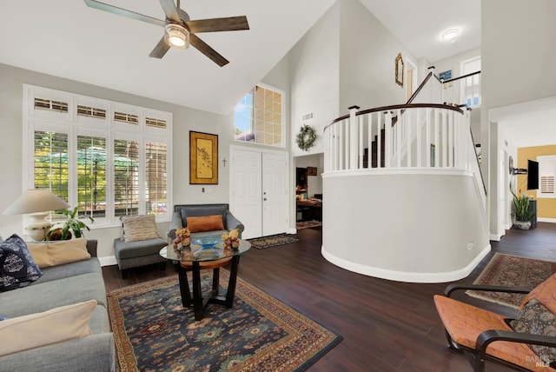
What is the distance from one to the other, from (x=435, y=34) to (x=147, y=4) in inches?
306

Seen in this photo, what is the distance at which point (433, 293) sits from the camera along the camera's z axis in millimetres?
2828

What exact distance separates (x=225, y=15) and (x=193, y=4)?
45 centimetres

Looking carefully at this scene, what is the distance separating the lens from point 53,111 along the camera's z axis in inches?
135

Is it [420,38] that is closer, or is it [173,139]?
[173,139]

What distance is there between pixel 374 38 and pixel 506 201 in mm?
5711

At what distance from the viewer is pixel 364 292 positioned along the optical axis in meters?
2.84

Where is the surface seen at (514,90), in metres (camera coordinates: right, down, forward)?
(4.55, -1.83, 4.57)

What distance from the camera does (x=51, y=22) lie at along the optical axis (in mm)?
2799

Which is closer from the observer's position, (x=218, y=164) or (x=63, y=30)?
(x=63, y=30)

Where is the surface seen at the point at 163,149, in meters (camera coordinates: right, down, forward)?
(-2.09, -0.66, 4.36)

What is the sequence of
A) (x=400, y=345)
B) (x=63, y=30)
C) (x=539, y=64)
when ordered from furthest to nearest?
(x=539, y=64) → (x=63, y=30) → (x=400, y=345)

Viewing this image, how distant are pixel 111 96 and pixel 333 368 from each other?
4.70m

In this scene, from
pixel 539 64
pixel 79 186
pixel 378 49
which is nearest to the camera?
pixel 79 186

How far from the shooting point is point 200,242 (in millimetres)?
2715

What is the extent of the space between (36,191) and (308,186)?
23.8ft

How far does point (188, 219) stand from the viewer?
166 inches

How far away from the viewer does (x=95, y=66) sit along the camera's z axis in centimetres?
341

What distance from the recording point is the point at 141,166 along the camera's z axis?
4129mm

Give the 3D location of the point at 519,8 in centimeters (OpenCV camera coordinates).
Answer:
(454, -334, 447)

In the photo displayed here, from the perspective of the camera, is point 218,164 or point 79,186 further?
point 218,164

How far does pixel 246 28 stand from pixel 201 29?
0.42m

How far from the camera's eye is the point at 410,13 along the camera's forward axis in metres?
6.17
